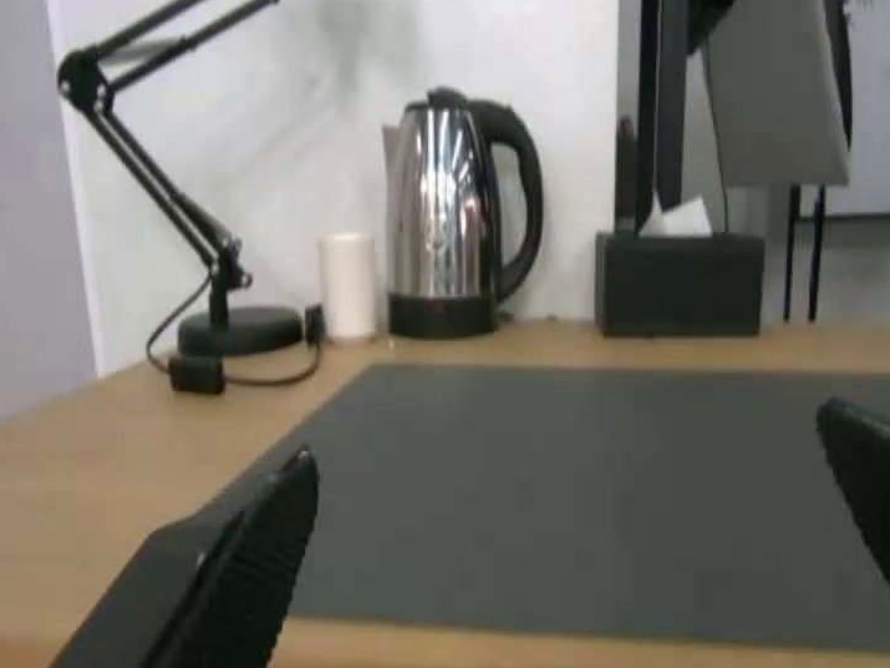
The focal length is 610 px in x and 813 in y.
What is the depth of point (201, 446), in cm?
43.2
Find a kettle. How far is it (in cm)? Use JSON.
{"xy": [449, 277], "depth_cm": 74.7}
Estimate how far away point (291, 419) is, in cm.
48.8
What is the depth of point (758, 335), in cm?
77.4
